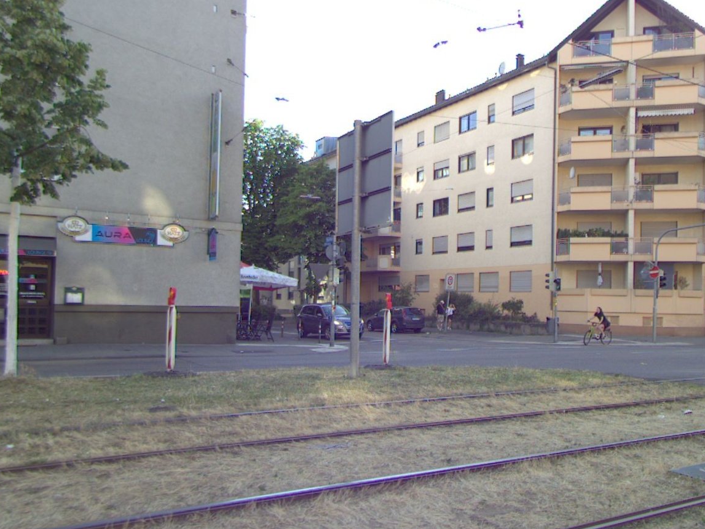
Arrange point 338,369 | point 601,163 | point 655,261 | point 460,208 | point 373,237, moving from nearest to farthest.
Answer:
1. point 338,369
2. point 655,261
3. point 601,163
4. point 460,208
5. point 373,237

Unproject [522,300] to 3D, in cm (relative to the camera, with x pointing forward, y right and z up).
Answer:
(3757, 1075, -217)

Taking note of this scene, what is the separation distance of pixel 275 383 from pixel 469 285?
34656 mm

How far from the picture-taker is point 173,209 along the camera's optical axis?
1991 cm

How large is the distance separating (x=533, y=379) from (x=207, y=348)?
9842 millimetres

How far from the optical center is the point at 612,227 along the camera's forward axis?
109ft

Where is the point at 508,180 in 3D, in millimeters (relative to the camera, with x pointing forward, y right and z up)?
(39254, 10199, 5273)

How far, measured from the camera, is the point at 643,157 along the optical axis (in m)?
34.3

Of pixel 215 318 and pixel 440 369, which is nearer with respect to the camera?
pixel 440 369

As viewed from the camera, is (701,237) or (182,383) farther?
(701,237)

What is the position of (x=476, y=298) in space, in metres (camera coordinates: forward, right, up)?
(35.68, 7.42, -1.93)

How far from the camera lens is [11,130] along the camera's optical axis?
28.3 ft

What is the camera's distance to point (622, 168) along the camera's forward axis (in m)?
34.5

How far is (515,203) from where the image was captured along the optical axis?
3859 cm

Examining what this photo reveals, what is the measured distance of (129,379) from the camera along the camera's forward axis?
8705 millimetres

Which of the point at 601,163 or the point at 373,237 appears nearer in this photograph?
the point at 601,163

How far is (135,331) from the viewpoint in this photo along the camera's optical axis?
19.3m

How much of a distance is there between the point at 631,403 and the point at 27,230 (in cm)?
1669

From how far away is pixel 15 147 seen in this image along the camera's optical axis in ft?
29.0

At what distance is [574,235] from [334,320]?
14960mm

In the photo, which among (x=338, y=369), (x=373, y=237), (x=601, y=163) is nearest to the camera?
(x=338, y=369)

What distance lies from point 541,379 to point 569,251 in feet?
84.3

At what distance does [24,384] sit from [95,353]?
641 centimetres
